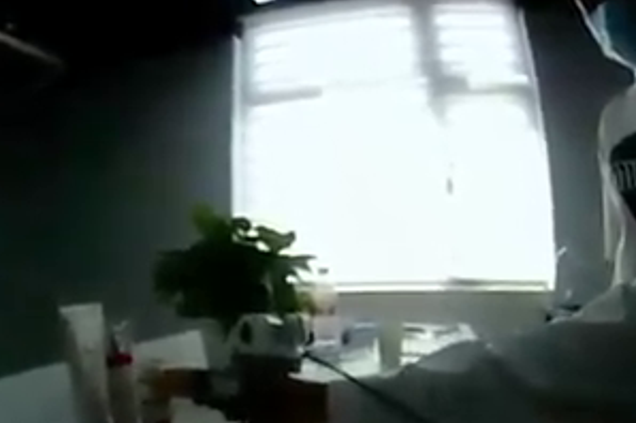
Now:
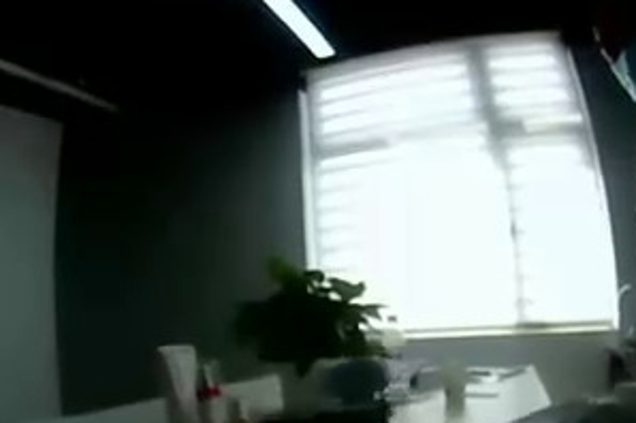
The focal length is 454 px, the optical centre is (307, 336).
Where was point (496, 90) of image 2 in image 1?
[441, 46]
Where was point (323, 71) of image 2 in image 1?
[261, 17]
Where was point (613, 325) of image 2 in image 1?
[548, 286]
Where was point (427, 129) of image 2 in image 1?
[365, 80]
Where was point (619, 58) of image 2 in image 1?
[596, 10]
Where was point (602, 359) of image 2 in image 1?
[537, 320]
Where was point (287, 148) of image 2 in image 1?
[217, 96]
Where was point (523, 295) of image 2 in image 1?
[457, 252]
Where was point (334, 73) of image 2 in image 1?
[272, 19]
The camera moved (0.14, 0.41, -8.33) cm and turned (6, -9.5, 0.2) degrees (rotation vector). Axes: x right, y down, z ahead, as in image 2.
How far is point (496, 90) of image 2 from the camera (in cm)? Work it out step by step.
In image 1: (441, 46)
Lens distortion: too large to triangulate
Depth ≈ 214.7 cm
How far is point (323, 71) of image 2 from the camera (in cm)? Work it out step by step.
In image 1: (261, 17)
Lens distortion: too large to triangulate
Depth ≈ 253.4 cm
